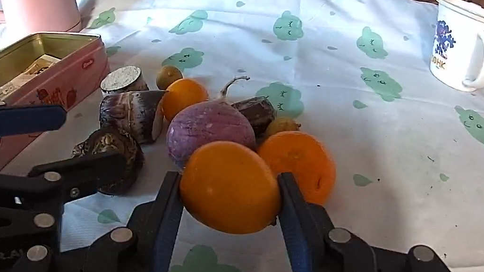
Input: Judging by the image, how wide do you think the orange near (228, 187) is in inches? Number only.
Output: 1.5
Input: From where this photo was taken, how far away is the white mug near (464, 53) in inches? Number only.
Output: 9.5
